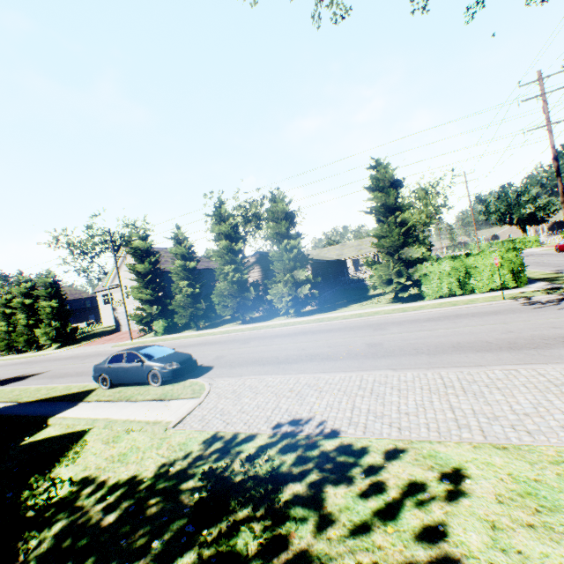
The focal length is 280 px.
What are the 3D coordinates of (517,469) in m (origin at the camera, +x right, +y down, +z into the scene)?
(3.54, 2.81, 4.24)

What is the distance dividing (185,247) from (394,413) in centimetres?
2688

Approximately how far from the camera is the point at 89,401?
1151 centimetres

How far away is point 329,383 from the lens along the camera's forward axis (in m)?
8.62

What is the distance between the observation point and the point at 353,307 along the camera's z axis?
2359cm

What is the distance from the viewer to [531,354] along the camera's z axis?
797cm

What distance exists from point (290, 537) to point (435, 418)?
147 inches

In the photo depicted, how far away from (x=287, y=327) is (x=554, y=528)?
16646 millimetres

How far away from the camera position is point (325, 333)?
15.8 metres

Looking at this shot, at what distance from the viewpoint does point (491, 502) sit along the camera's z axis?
3789 mm

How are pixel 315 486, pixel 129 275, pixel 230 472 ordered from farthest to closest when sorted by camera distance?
1. pixel 129 275
2. pixel 230 472
3. pixel 315 486

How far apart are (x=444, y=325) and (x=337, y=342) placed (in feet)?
15.9

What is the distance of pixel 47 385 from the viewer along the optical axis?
1606cm

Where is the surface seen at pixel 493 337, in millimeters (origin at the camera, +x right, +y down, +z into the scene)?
(7473, 1950, 9984)

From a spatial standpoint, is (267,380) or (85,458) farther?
(267,380)

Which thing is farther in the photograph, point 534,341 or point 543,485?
point 534,341

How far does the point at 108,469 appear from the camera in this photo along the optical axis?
6.42 metres

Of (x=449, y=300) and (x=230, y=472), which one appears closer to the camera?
(x=230, y=472)

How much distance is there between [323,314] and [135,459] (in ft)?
58.4

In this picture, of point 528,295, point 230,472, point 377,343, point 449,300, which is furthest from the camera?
point 449,300

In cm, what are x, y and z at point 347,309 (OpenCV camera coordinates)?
(531, 225, 2283)

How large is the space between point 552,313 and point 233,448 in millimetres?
13316

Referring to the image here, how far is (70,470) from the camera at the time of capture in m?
6.71
